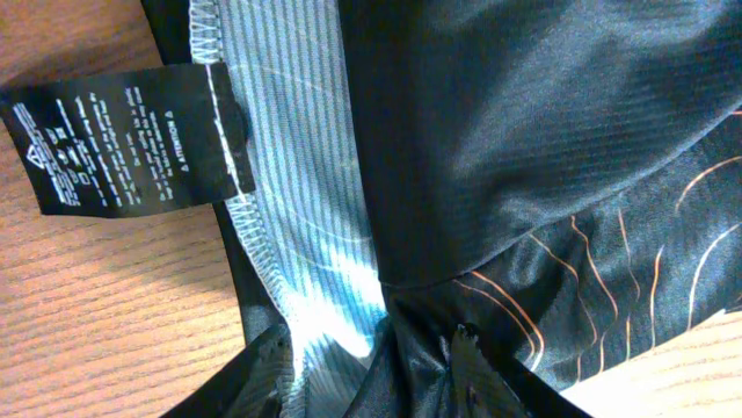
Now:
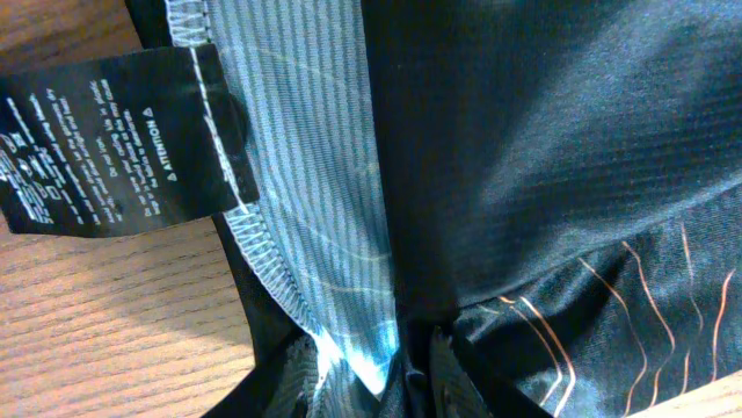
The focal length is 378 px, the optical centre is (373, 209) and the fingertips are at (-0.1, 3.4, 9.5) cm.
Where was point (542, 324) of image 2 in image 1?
[507, 299]
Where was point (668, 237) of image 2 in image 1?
[608, 220]
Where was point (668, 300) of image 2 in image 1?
[611, 274]
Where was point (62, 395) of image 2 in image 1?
[85, 370]
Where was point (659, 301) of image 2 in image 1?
[604, 275]
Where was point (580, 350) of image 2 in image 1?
[544, 324]
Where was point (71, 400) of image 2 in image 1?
[93, 374]
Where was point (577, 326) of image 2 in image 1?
[542, 301]
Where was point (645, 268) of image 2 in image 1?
[591, 248]
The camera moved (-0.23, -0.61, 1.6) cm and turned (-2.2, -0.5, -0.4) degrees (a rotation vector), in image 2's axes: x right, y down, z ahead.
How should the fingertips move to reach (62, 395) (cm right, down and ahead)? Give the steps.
Match in image 1: (85, 370)
Lens distortion: small
Without the rotation = (85, 370) rotated by (2.2, 0.5, 0.4) degrees = (93, 350)
Parallax in y = 350 - 395 = -45 px
Pixels from centre = 350 - 209 = 141 px
Depth = (focal length × move down - pixels from centre × move ahead) / parallax = (378 × (-0.61) - 141 × 1.6) / (-45) = (-230.58 - 225.6) / (-45) = -456.18 / (-45) = 10.1 cm
Right of the camera = (x - centre x) × depth / focal length = (62 - 373) × 10.1 / 378 = -8.3 cm
Down from the camera = (y - centre y) × depth / focal length = (395 - 209) × 10.1 / 378 = 5.0 cm
Offset = (right, down, depth) - fingertips = (-8.3, 5.0, 10.1) - (-0.1, 3.4, 9.5) = (-8.2, 1.6, 0.6) cm
Between the fingers? no
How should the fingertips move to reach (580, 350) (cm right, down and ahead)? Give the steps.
Match in image 1: (544, 324)
Lens distortion: small
Without the rotation = (544, 324) rotated by (2.2, 0.5, 0.4) degrees = (545, 310)
Parallax in y = 310 - 350 = -40 px
Pixels from centre = 310 - 209 = 101 px
Depth = (focal length × move down - pixels from centre × move ahead) / parallax = (378 × (-0.61) - 101 × 1.6) / (-40) = (-230.58 - 161.6) / (-40) = -392.18 / (-40) = 9.8 cm
Right of the camera = (x - centre x) × depth / focal length = (580 - 373) × 9.8 / 378 = 5.4 cm
Down from the camera = (y - centre y) × depth / focal length = (350 - 209) × 9.8 / 378 = 3.7 cm
Offset = (right, down, depth) - fingertips = (5.4, 3.7, 9.8) - (-0.1, 3.4, 9.5) = (5.5, 0.3, 0.3) cm
Between the fingers? no
